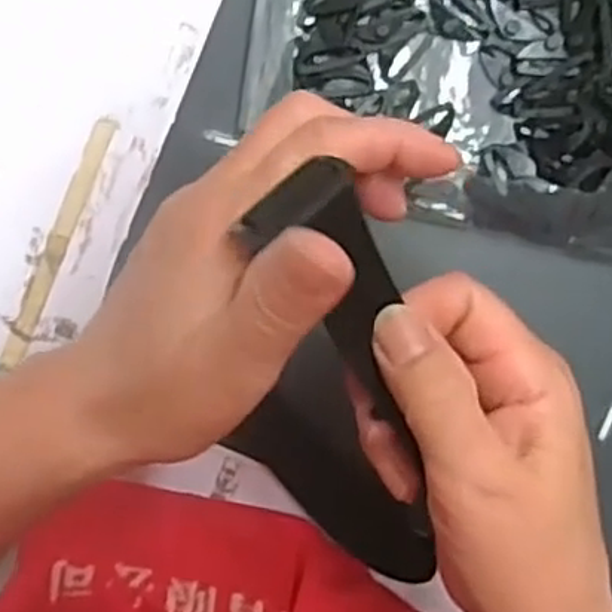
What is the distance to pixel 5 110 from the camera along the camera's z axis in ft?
1.31

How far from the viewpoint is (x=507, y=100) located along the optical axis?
15.33 inches

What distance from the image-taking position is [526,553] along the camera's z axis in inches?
10.71

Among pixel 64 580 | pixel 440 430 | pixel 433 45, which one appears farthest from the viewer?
pixel 433 45

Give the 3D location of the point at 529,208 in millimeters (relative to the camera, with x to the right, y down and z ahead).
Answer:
(92, -41, 385)

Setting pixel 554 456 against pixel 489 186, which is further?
pixel 489 186

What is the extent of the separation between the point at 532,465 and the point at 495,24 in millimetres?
197

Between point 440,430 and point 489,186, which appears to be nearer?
point 440,430

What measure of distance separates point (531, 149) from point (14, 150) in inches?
8.90

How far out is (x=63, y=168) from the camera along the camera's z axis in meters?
0.40

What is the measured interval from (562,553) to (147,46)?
26.0cm

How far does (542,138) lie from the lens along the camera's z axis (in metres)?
0.39

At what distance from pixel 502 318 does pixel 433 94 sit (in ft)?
0.46

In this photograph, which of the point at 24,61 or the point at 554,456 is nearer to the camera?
the point at 554,456

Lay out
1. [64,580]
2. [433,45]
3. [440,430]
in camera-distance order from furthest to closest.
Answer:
[433,45]
[64,580]
[440,430]

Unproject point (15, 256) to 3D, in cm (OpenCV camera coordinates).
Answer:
(-13.1, -2.2, 40.8)

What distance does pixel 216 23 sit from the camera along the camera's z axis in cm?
39.1

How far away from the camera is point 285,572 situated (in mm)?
375

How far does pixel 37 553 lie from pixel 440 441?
181 mm

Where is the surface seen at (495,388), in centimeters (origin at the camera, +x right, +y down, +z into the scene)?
(5.7, 2.4, 28.8)

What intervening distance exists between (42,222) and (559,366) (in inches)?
9.21

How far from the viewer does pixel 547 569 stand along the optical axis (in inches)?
10.77

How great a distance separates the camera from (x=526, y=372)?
28.5 centimetres
